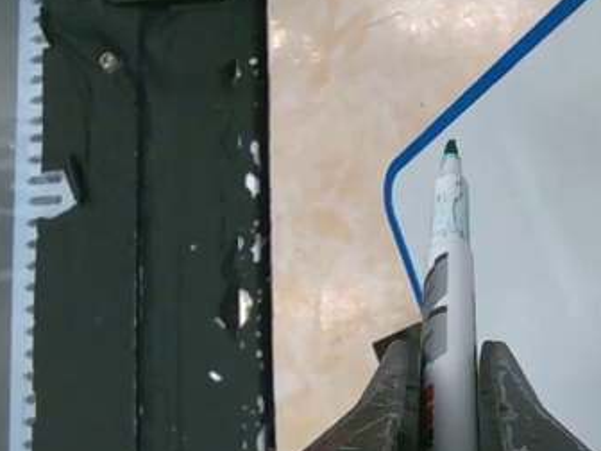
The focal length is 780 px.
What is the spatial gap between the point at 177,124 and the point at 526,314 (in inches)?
8.89

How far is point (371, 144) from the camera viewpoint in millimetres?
387

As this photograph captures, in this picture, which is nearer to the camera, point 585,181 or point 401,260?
point 585,181

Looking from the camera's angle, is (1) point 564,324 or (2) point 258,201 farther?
(2) point 258,201

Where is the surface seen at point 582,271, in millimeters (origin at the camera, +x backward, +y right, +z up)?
(-232, 88, -14)

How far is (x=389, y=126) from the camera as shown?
15.19 inches

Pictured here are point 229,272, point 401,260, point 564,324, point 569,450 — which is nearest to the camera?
point 569,450

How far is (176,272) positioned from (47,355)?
7.5cm

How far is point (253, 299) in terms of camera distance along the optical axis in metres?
0.392

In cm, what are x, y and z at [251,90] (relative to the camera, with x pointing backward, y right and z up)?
(-41.0, -2.2, 6.8)

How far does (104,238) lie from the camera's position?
416 mm

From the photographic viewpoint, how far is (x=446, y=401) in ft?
0.344

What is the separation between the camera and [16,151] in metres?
0.439

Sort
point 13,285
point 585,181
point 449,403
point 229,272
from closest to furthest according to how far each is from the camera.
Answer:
point 449,403 → point 585,181 → point 229,272 → point 13,285

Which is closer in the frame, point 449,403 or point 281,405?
point 449,403

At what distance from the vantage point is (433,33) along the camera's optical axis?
15.21 inches

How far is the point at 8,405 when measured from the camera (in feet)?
1.374

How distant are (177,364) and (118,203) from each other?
0.086 metres

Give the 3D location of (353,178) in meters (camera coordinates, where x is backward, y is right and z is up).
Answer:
(-0.387, 0.027, 0.023)

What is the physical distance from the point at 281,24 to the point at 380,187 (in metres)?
0.101

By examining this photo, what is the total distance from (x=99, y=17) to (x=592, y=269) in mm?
308

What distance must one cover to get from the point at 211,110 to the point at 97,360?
0.446 feet

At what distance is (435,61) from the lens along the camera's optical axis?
1.258 ft
